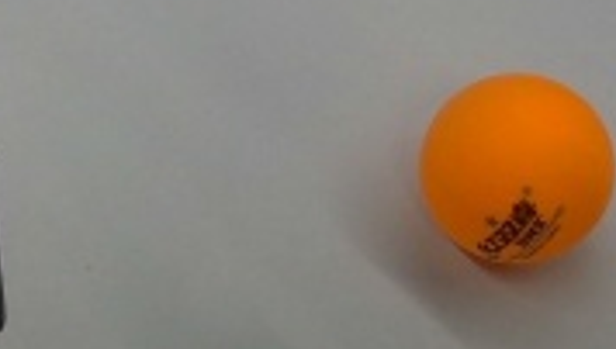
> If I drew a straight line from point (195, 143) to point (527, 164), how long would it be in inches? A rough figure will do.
3 inches
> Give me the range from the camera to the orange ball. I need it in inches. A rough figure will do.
6 inches
